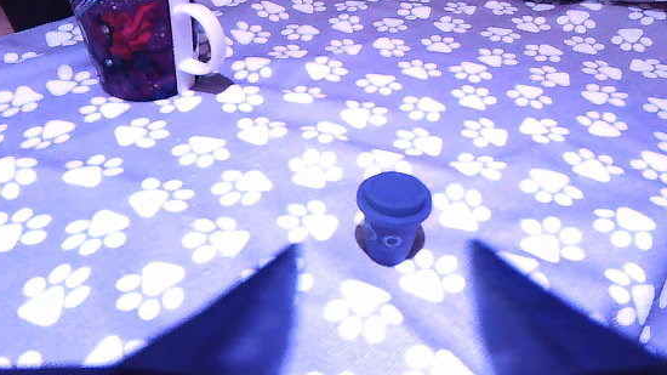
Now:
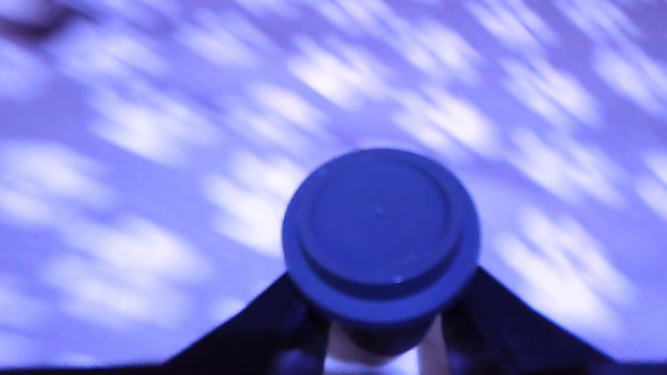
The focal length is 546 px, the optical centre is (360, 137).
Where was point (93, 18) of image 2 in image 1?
[234, 81]
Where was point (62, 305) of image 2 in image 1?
[219, 200]
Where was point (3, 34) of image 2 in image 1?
[188, 86]
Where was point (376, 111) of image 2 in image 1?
[381, 135]
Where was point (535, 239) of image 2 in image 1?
[453, 198]
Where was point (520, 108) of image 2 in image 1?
[465, 141]
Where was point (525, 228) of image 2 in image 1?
[449, 193]
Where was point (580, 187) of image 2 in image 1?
[486, 179]
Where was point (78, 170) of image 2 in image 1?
[226, 149]
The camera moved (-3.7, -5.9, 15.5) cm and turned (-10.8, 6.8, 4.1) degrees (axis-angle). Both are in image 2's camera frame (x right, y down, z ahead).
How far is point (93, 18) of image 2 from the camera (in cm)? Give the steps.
Same point in image 1: (234, 81)
Lens distortion: small
With the camera's turn undone = (234, 81) rotated by (10.8, -6.8, -4.1) degrees = (149, -18)
Disparity in x = 149 - 93 = 56 px
Pixels from centre = 149 - 360 = -211 px
Depth = (focal length * move right - pixels from centre * move ahead) / disparity = (546 * (-3.7) - (-211) * 15.5) / 56 = (-2020.2 - (-3270.5)) / 56 = 1250.3 / 56 = 22.3 cm
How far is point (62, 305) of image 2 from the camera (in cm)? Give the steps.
Same point in image 1: (219, 200)
Lens distortion: small
With the camera's turn undone = (219, 200) rotated by (10.8, -6.8, -4.1) degrees = (150, 110)
Disparity in y = 110 - 305 = -195 px
Pixels from centre = 110 - 137 = -27 px
Depth = (focal length * move down - pixels from centre * move ahead) / disparity = (546 * (-5.9) - (-27) * 15.5) / (-195) = (-3221.4 - (-418.5)) / (-195) = -2802.9 / (-195) = 14.4 cm
